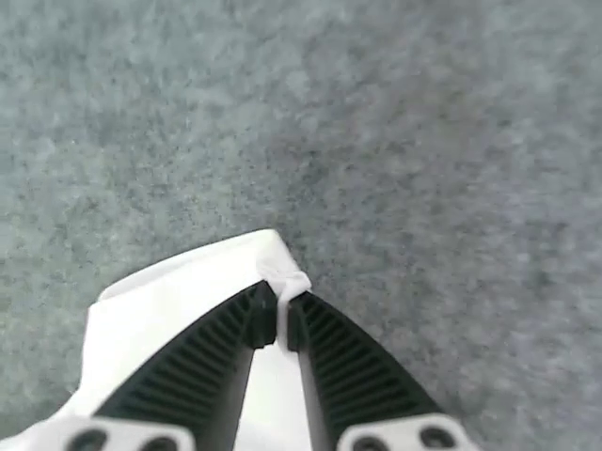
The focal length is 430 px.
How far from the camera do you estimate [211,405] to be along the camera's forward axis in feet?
0.28

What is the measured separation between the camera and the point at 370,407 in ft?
0.28

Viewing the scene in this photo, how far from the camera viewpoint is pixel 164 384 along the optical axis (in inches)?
3.51

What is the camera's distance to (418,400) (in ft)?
0.28

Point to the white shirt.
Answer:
(189,300)

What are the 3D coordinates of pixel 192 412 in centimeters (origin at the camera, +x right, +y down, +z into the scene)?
(-2.0, 3.7, 8.4)

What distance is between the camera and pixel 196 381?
92mm

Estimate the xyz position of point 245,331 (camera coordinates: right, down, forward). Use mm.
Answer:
(-13, 28, 111)

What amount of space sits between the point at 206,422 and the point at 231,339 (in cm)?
2.7

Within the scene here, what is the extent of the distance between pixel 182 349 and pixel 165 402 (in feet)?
0.05

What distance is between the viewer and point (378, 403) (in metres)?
0.09

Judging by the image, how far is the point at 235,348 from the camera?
10.5cm

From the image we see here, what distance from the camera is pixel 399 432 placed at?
0.07 meters
